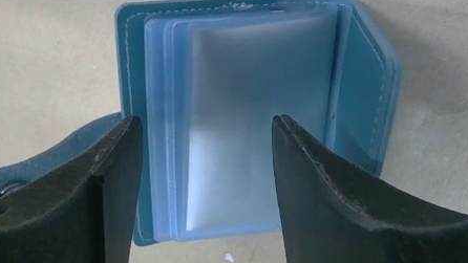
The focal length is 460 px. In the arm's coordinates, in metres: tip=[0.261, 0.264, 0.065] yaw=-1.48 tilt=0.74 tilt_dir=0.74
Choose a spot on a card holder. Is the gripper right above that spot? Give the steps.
Card holder: pixel (231, 62)
Where the gripper would land: (222, 112)
Gap right in the image: about 0.003 m
Gap up in the image: about 0.018 m
Image right, in the arm's axes = (cos(yaw), sin(yaw)) = (cos(-1.48), sin(-1.48)) = (0.091, -0.996)
Image up, in the arm's axes = (-sin(yaw), cos(yaw)) = (0.996, 0.091)
Move = gap right * image right + gap up * image up = 0.003 * (0.091, -0.996) + 0.018 * (0.996, 0.091) = (0.018, -0.001) m
New position = tip + move = (0.261, 0.264) + (0.018, -0.001) = (0.279, 0.263) m
Length of the move = sqrt(0.018^2 + (-0.001)^2) = 0.018 m
Lined up (within 0.02 m)? 0.018 < 0.02, so yes
